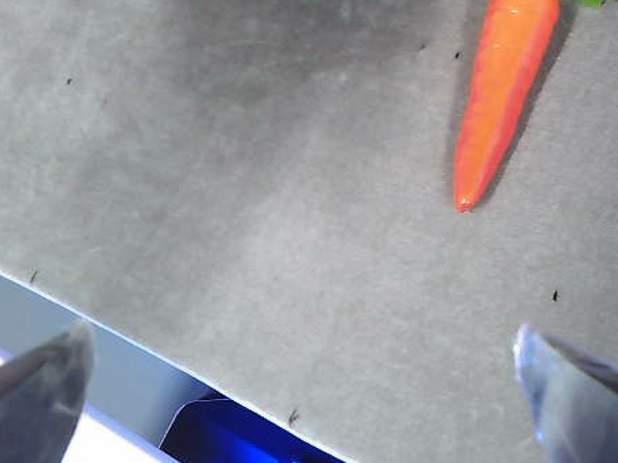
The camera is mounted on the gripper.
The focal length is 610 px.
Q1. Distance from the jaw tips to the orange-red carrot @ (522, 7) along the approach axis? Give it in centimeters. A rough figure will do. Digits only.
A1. 26

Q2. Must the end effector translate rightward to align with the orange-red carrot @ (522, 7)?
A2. yes

